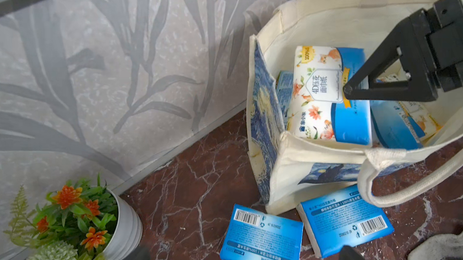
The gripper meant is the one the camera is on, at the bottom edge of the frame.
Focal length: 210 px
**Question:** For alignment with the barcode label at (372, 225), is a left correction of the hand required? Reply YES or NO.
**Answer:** NO.

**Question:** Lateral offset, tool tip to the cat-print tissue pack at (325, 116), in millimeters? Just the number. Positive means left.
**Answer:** -90

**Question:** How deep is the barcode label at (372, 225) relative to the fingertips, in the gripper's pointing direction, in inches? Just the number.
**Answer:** 7.4

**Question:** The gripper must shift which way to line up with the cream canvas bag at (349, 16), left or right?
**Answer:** right

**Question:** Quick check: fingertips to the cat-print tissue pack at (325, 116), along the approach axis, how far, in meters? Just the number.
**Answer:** 0.158

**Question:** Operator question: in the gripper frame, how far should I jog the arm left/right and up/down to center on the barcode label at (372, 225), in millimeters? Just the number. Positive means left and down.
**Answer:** (-216, 190)

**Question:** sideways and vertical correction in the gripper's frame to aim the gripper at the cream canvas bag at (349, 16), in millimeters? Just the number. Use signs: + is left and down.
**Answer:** (-179, -109)

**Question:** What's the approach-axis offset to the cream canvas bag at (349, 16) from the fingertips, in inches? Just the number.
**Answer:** 13.5

